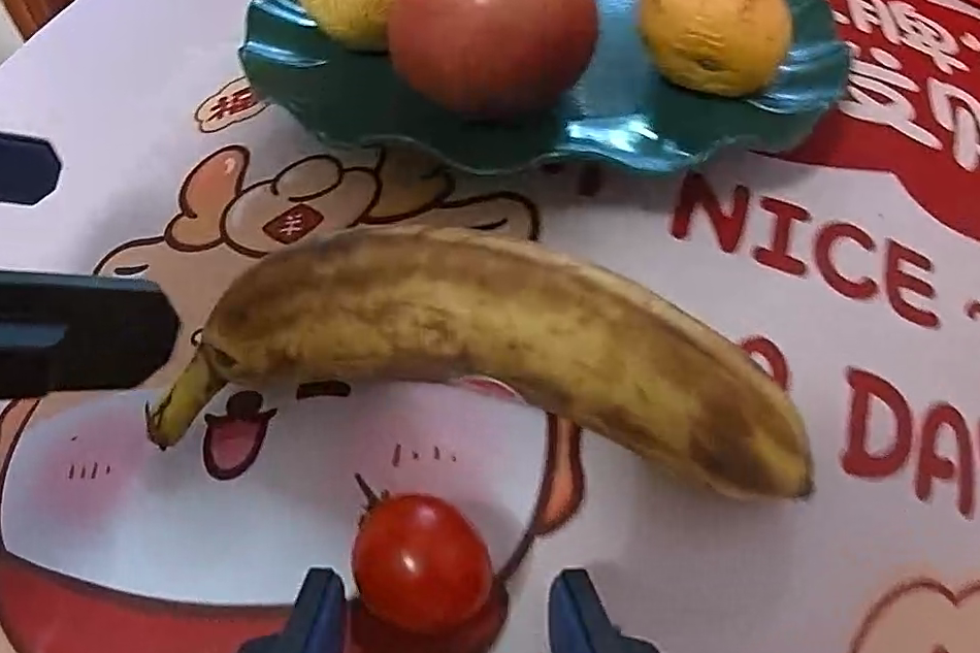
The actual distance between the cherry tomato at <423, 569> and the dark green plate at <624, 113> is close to 6.5 inches.
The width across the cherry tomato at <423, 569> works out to 1.1 inches.
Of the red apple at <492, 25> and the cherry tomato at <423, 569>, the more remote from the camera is the red apple.
